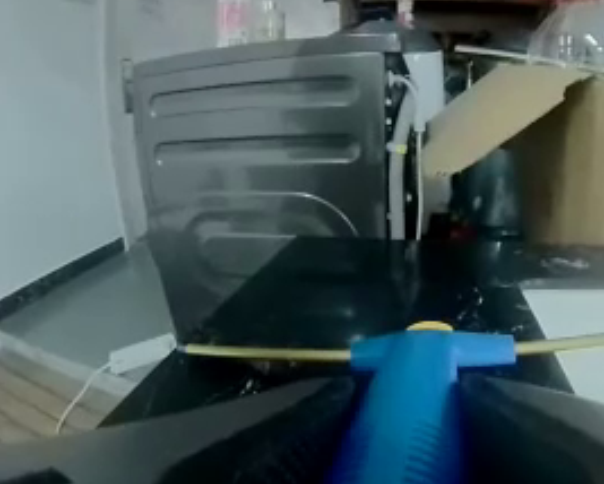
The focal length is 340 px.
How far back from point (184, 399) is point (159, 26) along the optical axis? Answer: 74.8 inches
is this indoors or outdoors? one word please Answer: indoors
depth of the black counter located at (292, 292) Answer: 13.2 inches
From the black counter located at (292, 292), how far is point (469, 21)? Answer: 90.9 inches
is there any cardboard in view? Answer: yes, there's some brown cardboard on the right.
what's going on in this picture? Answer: a blue tool with thin yellowish rods sticking out of both sides is held over a shiny black surface, with a dark grey metal appliance and some cardboard behind it.
